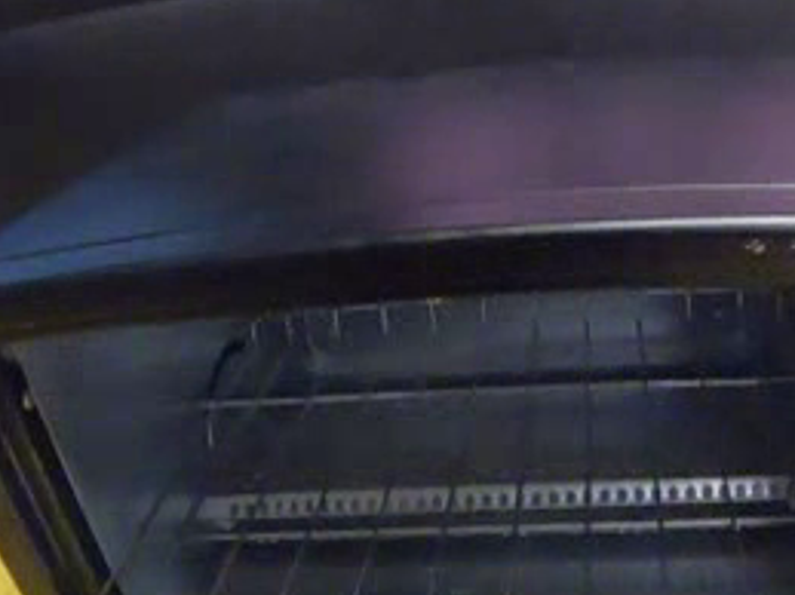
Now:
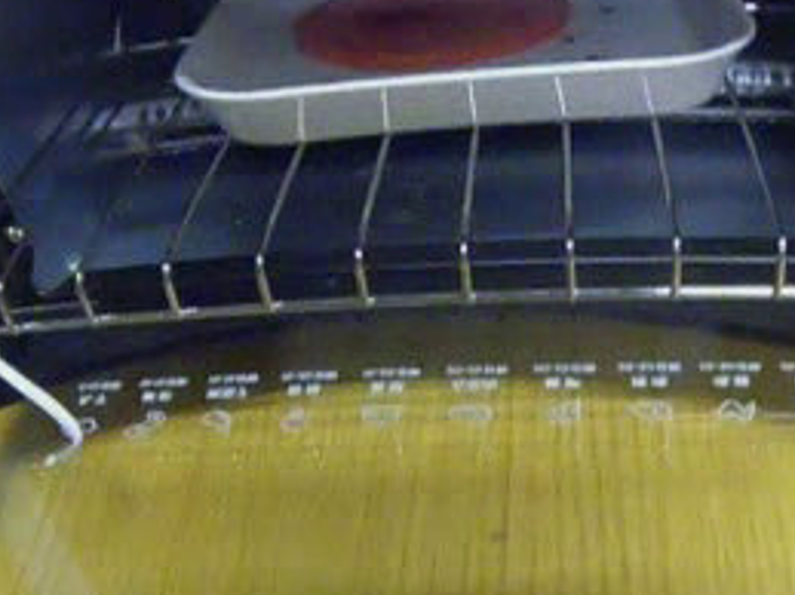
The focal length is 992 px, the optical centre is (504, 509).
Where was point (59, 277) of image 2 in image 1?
out of view
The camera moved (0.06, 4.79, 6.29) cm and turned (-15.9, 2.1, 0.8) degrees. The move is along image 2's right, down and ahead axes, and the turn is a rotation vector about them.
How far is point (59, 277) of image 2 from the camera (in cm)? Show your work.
In image 1: out of view, so can't triangulate
Depth by eye ~ 25.3 cm
